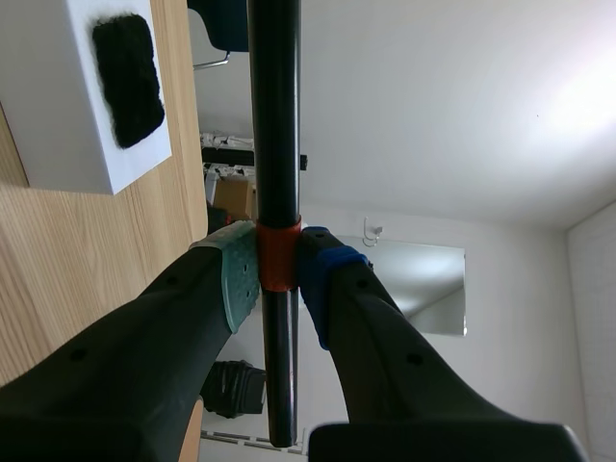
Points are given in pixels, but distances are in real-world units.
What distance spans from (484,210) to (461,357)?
101.5cm

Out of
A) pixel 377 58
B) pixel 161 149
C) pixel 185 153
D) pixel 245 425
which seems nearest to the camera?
pixel 161 149

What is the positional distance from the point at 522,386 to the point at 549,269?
84.2cm

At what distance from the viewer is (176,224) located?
0.600 metres

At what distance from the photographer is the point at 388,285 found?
8.747ft

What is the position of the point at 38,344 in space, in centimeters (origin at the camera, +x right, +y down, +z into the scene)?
(-25.4, 10.6, 34.3)

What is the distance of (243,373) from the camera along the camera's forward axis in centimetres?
216.9

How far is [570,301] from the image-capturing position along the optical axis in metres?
2.629

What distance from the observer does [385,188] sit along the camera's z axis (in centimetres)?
242.0

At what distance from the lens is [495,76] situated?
1461 millimetres

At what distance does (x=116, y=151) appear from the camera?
307mm

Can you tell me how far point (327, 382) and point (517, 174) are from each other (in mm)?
1705

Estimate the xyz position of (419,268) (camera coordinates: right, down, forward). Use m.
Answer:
(0.750, 0.280, 2.691)

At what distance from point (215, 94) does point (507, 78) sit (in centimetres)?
124.8

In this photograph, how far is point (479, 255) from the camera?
271.3cm

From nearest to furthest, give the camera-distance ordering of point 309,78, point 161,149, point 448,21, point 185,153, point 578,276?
point 161,149
point 185,153
point 448,21
point 309,78
point 578,276

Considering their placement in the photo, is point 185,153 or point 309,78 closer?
point 185,153

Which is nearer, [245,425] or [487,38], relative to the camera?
[487,38]

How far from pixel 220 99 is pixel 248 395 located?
1.633 meters

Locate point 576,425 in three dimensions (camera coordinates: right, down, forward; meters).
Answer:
(1.692, 1.274, 2.400)

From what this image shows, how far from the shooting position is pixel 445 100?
1618mm

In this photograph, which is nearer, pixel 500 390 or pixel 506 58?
pixel 506 58

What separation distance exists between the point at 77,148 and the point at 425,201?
7.961 feet
